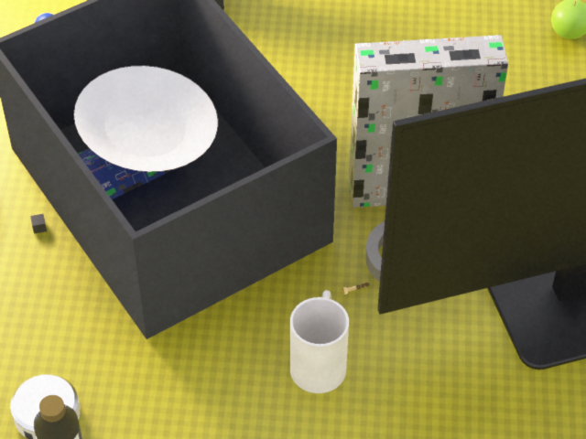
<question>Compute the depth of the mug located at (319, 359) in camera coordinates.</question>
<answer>About 1.88 m</answer>
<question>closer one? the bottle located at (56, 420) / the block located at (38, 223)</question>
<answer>The bottle</answer>
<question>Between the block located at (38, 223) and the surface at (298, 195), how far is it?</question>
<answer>About 0.39 m</answer>
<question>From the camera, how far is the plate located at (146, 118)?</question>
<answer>About 2.07 m</answer>
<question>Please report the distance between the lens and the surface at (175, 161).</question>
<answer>About 2.01 m</answer>
